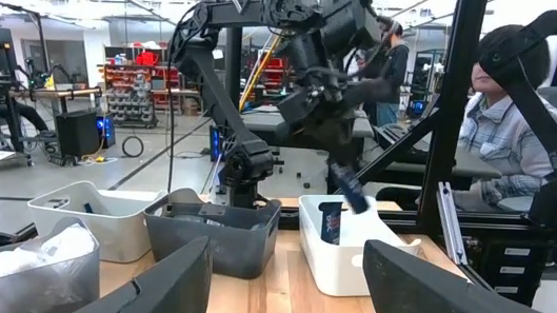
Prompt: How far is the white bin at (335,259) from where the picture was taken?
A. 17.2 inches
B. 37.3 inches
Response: A

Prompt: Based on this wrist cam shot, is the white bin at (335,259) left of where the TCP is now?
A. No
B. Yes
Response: A

